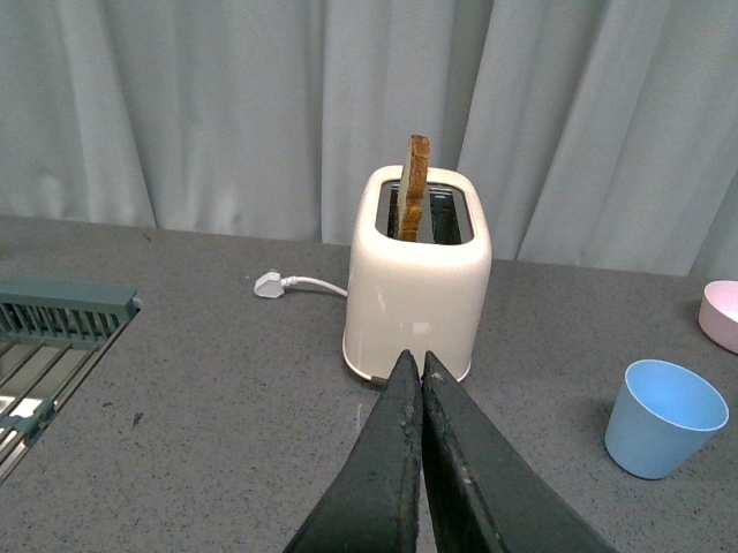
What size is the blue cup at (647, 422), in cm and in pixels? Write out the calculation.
Actual span ≈ 10.2 cm
Edge pixels: (612, 456), (697, 375)
Span in the image = √((697 - 612)² + (456 - 375)²) = 117 px
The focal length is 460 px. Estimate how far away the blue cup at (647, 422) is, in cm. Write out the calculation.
Depth = focal length × actual span / span in the image = 460 × 10.2 / 117 = 40.1 cm
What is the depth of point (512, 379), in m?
0.50
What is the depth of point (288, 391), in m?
0.47
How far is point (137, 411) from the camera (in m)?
0.43
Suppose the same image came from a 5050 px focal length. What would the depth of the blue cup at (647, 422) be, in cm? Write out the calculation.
Depth = focal length × actual span / span in the image = 5050 × 10.2 / 117 = 440.3 cm
